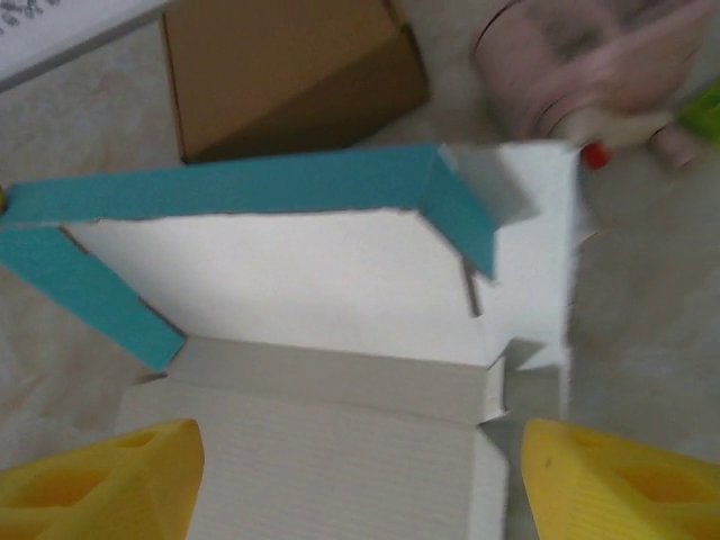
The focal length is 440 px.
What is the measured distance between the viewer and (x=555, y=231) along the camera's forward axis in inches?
5.25

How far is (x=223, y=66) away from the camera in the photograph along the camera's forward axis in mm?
279

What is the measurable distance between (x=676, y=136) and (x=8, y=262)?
309 mm

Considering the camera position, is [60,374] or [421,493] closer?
[421,493]

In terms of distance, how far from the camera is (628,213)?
20.9cm

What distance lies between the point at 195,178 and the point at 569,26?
16.8 cm

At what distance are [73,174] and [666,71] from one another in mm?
443

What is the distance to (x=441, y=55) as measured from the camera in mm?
281

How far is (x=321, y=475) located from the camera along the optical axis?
0.23 meters

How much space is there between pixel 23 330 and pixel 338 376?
11.20 inches

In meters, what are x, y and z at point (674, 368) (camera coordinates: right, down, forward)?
(0.131, 0.039, 0.183)

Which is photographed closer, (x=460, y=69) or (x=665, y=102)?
(x=665, y=102)

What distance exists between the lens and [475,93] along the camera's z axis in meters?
0.26

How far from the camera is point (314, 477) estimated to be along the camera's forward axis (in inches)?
8.90

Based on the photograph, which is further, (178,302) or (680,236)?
(178,302)

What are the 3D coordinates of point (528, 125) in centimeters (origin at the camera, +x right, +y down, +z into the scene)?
(7.8, -7.0, 20.5)

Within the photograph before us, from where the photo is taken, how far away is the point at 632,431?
0.18m

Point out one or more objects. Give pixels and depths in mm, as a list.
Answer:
- box (326, 259): 168 mm
